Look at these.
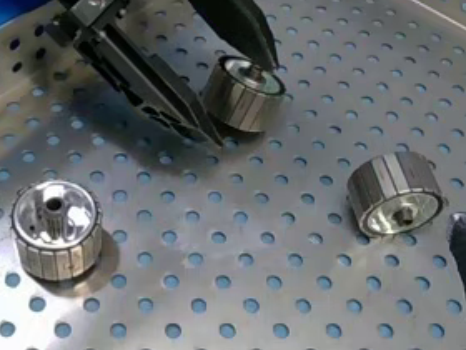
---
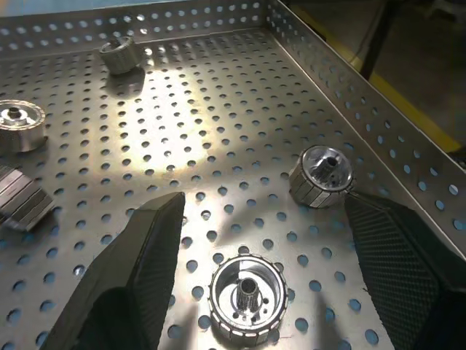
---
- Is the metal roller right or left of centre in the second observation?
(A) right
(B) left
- (A)
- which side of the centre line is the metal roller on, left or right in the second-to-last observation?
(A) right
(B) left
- (A)
